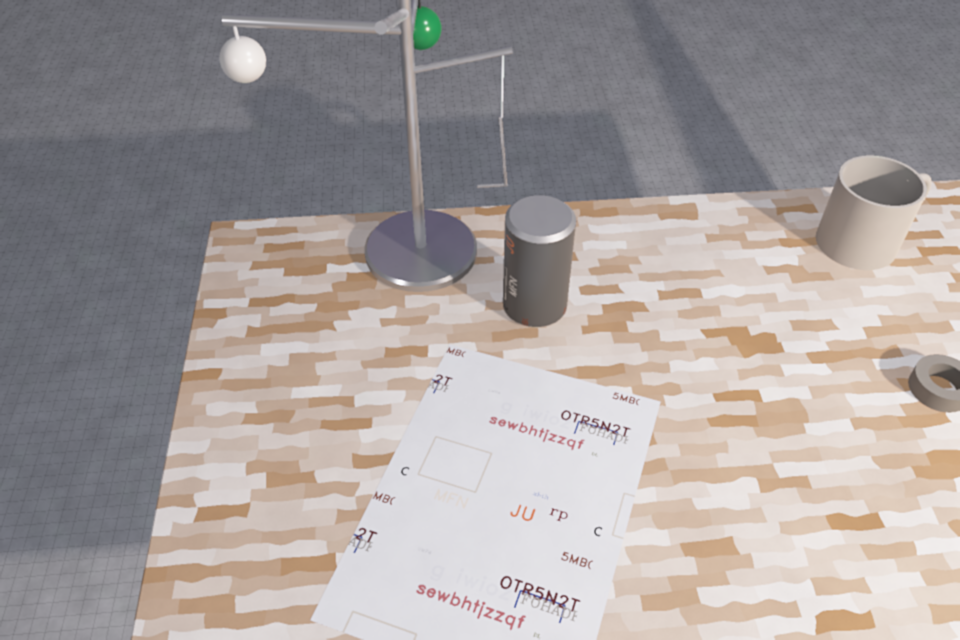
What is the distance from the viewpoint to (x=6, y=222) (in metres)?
2.138

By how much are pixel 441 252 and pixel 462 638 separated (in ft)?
1.354

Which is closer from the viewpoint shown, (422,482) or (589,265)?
(422,482)

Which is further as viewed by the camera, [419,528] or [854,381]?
[854,381]

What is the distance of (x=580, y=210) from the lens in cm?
98.6

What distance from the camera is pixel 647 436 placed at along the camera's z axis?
77.4 cm

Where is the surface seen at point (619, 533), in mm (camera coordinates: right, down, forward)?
(115, 176, 709)

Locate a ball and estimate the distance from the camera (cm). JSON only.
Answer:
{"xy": [242, 59], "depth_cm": 74.9}

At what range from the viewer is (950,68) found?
2.612m

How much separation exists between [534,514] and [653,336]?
23.6 centimetres

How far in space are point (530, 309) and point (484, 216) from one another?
0.181m

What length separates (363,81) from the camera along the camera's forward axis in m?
2.568

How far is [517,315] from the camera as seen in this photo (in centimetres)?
85.4

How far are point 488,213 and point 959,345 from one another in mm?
503

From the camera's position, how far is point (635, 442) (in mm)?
770

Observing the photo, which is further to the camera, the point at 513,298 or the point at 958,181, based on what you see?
the point at 958,181

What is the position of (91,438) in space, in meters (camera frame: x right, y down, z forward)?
(-0.768, 0.234, 1.700)

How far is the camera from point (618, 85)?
2551 mm

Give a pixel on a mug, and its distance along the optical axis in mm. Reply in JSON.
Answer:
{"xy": [864, 222], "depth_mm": 877}
